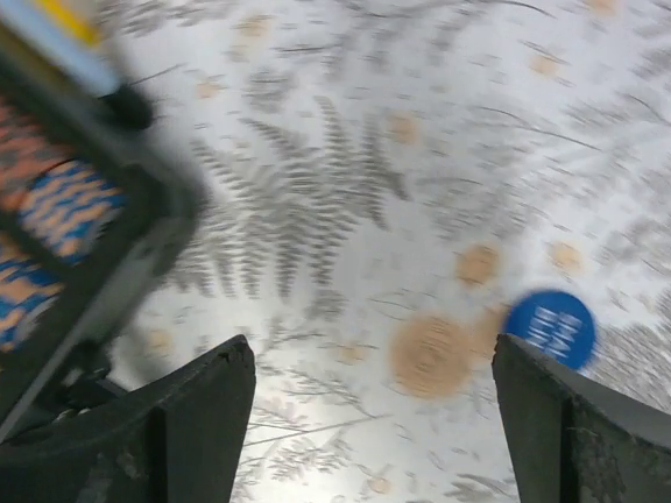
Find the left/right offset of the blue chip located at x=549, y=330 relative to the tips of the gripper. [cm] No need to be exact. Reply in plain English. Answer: The off-center distance of the blue chip located at x=549, y=330 from the gripper centerline is 9 centimetres to the right.
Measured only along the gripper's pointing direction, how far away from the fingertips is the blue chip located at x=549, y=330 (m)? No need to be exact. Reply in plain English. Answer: Measured along the approach axis, the fingertips are short of the blue chip located at x=549, y=330 by 0.07 metres.
